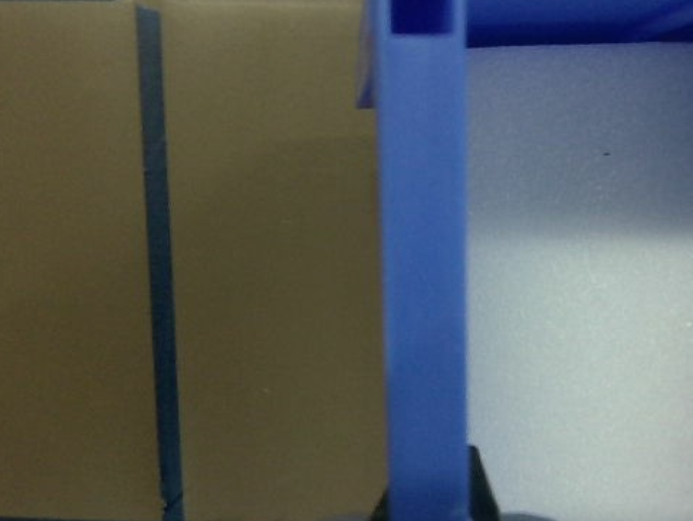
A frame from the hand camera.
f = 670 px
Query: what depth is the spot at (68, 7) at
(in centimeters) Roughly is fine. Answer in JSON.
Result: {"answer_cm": 28}
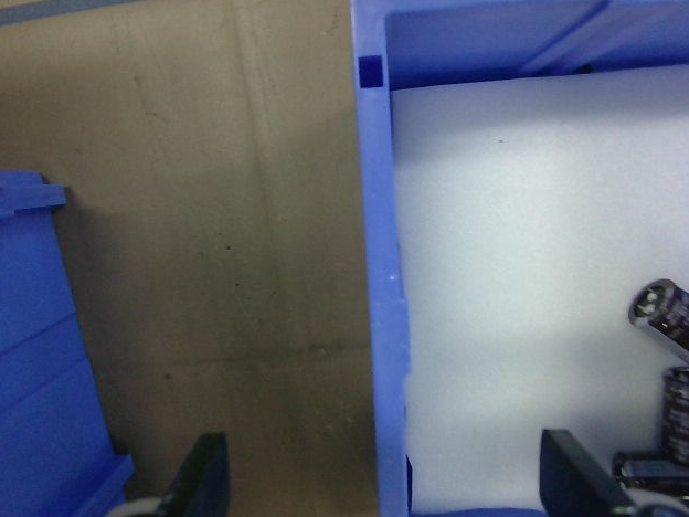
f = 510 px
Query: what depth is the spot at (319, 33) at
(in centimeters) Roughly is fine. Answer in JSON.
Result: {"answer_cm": 30}
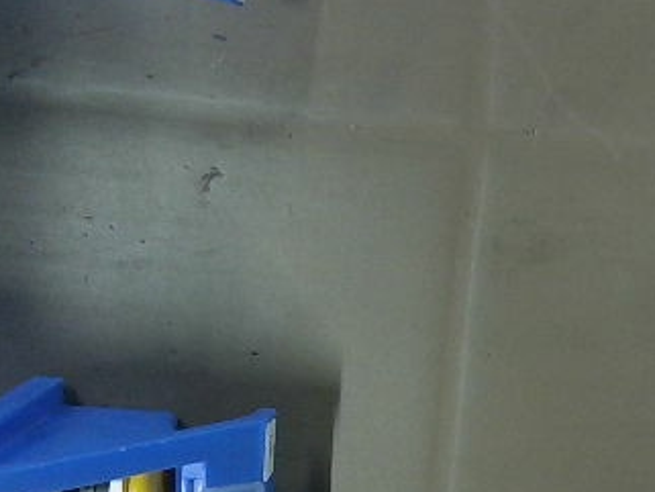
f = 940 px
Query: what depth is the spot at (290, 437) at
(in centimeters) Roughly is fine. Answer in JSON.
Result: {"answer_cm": 45}
